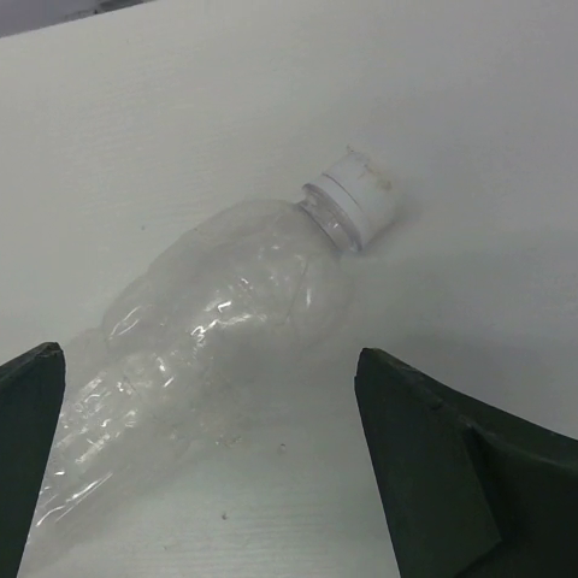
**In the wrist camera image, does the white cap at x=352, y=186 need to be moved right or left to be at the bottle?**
left

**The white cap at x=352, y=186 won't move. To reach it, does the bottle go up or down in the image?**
up

